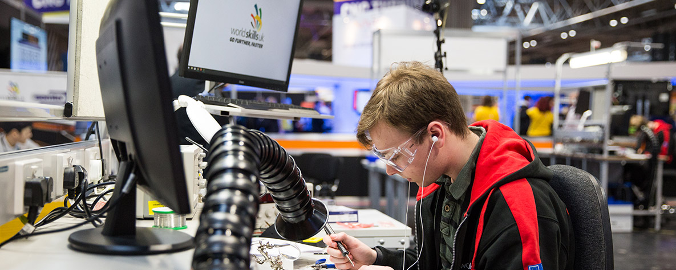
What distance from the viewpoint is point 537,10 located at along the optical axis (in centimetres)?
1398

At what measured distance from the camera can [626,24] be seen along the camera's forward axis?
14047 millimetres

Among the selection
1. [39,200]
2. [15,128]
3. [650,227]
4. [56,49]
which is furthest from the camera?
[56,49]

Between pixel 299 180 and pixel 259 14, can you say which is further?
pixel 259 14

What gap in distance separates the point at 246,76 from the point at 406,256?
3.02 ft

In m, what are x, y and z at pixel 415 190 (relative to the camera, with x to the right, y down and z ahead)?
(0.81, 0.58, 4.89)

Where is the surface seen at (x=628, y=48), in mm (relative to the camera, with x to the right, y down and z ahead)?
(8031, -2386, 12875)

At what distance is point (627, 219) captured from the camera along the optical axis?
6.07 m

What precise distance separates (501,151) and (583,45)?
17.4 meters

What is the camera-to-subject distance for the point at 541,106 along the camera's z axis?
26.5 ft

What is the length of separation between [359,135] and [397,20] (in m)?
7.36

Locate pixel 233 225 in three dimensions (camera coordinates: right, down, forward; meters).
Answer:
(-0.12, 0.10, 0.52)

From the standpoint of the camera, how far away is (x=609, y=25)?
562 inches

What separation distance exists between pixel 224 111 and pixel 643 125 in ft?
26.0

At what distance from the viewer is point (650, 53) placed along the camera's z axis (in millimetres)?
13922

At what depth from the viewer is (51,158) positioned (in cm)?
121

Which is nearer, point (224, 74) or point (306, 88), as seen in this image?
point (224, 74)

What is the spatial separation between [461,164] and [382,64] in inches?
150

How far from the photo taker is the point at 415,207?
1.50 meters

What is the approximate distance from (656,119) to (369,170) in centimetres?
658

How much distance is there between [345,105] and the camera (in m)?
8.13

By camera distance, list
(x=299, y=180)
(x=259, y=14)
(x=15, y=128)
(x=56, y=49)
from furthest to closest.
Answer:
(x=56, y=49) → (x=15, y=128) → (x=259, y=14) → (x=299, y=180)

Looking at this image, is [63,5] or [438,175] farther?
[63,5]
